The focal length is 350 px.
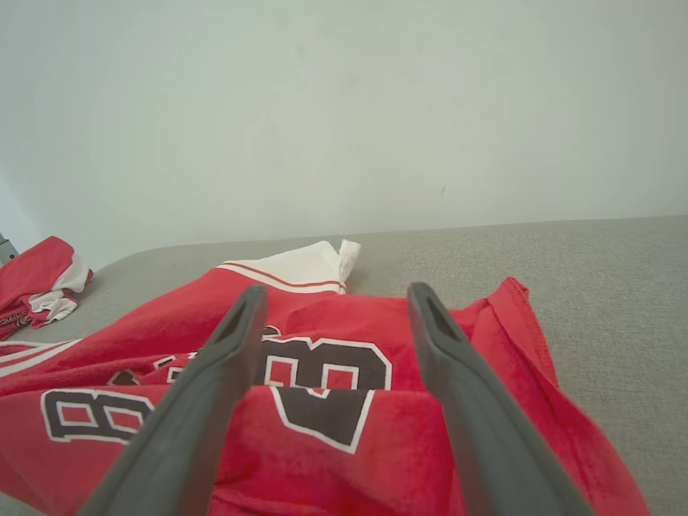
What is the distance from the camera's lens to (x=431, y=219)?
0.586 m

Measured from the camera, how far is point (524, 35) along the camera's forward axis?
44.4 centimetres

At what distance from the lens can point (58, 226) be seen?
948 millimetres

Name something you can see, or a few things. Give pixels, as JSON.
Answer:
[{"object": "garment", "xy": [327, 423]}]

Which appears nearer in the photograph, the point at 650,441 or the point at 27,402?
the point at 650,441

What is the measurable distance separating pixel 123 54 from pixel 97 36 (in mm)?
65

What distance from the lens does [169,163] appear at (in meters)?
0.725

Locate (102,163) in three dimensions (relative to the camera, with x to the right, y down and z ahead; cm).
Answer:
(-54.0, -21.1, 79.1)

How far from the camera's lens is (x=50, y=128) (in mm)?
801

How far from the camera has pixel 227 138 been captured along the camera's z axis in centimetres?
65.3

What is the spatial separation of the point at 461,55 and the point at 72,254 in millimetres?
607

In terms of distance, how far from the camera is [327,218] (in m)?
0.652

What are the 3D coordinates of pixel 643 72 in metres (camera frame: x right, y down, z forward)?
(0.366, -0.229, 0.415)

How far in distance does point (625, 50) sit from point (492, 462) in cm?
55.6

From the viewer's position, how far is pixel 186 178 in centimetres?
72.6

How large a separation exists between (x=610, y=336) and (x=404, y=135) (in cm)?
42.0

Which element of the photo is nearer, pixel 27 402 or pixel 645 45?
pixel 27 402

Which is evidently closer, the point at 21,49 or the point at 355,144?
the point at 355,144
